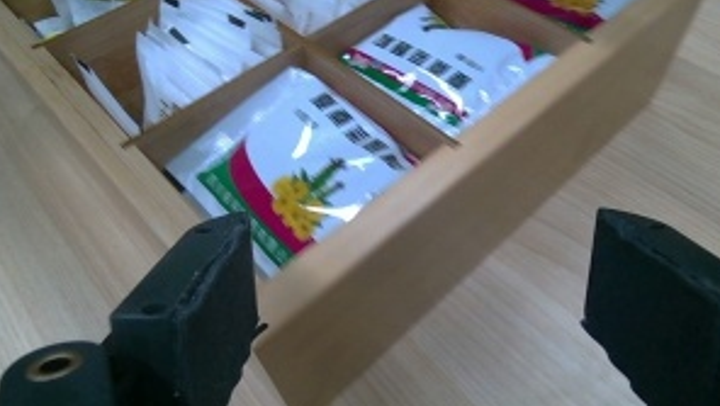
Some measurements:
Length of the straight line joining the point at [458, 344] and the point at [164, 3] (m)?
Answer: approx 0.174 m
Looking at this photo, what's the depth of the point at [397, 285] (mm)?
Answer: Its depth is about 162 mm.
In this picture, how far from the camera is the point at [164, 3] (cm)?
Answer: Maybe 21.0 cm.
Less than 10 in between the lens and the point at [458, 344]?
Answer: yes
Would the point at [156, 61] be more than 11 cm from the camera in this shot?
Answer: yes
